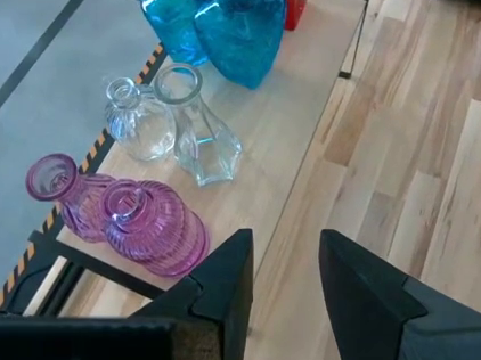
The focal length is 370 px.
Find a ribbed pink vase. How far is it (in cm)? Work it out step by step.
Position in the image: (155, 229)
Edges: (123, 255), (180, 198)
Span in the image = √((180 - 123)² + (255 - 198)²) = 81 px
Actual span ≈ 5.5 cm
Depth = focal length · actual span / span in the image = 370 · 5.5 / 81 = 25.1 cm
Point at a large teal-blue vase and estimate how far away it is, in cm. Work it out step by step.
Position in the image: (241, 15)
Edges: (196, 13), (281, 39)
Span in the image = √((281 - 196)² + (39 - 13)²) = 89 px
Actual span ≈ 8.4 cm
Depth = focal length · actual span / span in the image = 370 · 8.4 / 89 = 34.9 cm
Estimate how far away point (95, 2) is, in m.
1.874
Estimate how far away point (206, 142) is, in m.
0.331
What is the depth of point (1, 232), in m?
1.440
